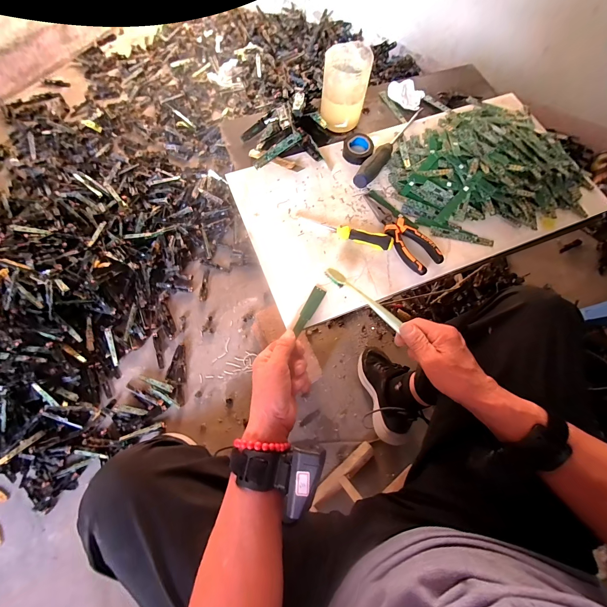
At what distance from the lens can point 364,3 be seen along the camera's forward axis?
3.293 feet

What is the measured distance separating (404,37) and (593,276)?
40.03 inches

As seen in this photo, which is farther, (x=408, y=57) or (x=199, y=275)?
(x=408, y=57)

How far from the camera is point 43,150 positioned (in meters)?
0.93

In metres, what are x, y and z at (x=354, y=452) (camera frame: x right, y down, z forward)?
(0.129, 0.373, 0.712)

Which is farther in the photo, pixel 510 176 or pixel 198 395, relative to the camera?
pixel 198 395

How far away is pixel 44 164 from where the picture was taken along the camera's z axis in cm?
90.3

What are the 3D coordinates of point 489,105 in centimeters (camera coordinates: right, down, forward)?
(34.7, -36.9, 53.0)

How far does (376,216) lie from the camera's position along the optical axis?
0.45 meters

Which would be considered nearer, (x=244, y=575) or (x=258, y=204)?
(x=244, y=575)

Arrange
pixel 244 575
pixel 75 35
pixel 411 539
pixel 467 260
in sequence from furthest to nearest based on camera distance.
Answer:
pixel 75 35 → pixel 467 260 → pixel 411 539 → pixel 244 575

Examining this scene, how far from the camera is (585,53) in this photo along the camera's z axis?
875 mm

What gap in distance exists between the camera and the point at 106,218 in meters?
0.85

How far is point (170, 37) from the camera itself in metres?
1.08

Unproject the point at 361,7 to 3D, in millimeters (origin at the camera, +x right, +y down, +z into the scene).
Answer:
(208, -1060, 1017)

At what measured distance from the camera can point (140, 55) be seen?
1.08 metres

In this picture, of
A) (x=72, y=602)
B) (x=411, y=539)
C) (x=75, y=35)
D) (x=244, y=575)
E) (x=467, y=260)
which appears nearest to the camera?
(x=244, y=575)

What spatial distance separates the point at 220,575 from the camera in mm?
252

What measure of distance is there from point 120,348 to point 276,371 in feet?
2.13

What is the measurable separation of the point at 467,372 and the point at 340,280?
0.604 feet

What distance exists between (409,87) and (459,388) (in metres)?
0.55

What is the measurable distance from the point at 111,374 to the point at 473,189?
919mm

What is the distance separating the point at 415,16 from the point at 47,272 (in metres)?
1.36
